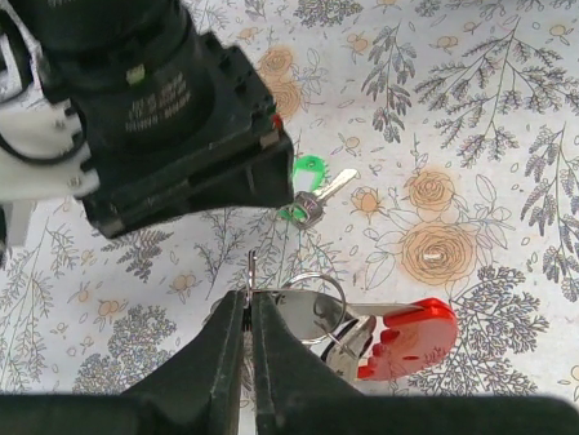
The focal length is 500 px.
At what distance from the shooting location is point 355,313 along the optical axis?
0.161 metres

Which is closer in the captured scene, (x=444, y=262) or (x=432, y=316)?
(x=432, y=316)

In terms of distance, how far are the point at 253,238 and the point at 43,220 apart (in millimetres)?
193

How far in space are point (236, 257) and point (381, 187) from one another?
4.03 inches

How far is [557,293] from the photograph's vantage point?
25.9cm

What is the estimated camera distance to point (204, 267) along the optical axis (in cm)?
33.2

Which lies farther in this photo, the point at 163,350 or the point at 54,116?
the point at 163,350

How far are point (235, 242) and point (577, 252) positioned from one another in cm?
19.7

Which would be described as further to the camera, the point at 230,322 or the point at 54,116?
the point at 54,116

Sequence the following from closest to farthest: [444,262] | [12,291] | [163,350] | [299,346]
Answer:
1. [299,346]
2. [444,262]
3. [163,350]
4. [12,291]

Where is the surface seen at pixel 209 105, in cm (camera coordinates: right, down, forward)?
(-3.5, -4.9, 22.0)

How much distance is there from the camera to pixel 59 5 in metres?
0.153

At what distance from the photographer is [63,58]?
0.173 m

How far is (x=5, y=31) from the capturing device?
0.563ft

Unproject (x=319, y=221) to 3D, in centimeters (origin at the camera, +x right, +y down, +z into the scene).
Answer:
(1.9, 0.3, 32.2)

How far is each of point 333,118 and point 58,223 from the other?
0.232 metres

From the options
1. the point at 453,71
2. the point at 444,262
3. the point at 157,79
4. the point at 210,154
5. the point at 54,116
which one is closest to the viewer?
the point at 157,79

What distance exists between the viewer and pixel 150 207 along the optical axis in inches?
9.05

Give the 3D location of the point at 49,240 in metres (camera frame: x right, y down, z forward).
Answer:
(-0.191, 0.018, 0.388)

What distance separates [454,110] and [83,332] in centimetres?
28.9

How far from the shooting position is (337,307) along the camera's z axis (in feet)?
0.512

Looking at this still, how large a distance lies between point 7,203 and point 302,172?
0.614 feet

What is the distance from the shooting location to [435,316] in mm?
167
